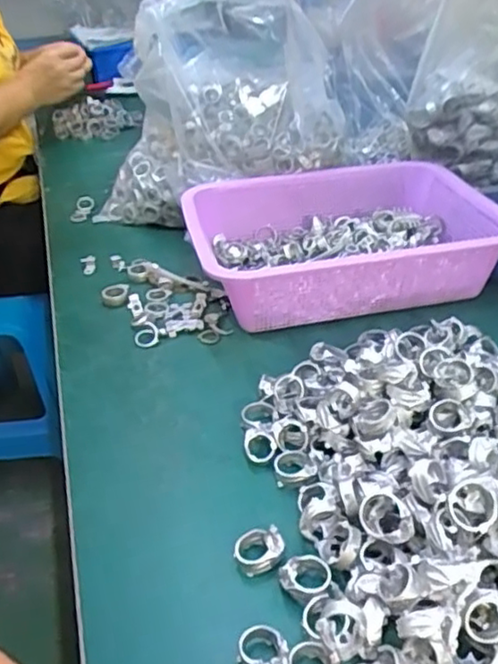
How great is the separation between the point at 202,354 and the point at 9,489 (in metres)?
1.02

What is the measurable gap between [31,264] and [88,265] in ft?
1.31

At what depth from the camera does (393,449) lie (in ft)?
1.35

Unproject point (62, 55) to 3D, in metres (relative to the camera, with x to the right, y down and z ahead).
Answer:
(-0.300, -0.445, 1.009)

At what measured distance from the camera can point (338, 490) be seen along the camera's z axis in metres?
0.39

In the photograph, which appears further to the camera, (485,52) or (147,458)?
(485,52)

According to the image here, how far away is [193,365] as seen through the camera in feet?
1.82

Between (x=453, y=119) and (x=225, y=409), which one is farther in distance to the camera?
(x=453, y=119)

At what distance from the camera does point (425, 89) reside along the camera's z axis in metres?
0.77

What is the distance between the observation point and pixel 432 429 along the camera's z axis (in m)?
0.42

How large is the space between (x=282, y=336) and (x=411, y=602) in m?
0.30

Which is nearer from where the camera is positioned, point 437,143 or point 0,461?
point 437,143

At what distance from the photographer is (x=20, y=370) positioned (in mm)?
1593

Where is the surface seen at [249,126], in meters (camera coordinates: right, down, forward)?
(0.001, -0.249, 0.757)

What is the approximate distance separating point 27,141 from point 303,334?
0.75 meters

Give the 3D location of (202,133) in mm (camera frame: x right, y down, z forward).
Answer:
(-57, -242, 764)

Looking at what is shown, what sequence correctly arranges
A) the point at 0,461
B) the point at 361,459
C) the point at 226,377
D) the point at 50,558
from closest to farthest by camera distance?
the point at 361,459 → the point at 226,377 → the point at 50,558 → the point at 0,461

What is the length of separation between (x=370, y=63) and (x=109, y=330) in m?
0.63

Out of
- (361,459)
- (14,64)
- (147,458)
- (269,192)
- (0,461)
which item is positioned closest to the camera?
(361,459)

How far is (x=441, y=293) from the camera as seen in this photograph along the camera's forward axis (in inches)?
23.57

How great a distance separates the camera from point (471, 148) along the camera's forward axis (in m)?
0.73

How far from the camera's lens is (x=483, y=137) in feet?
2.37

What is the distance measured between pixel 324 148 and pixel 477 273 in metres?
0.25
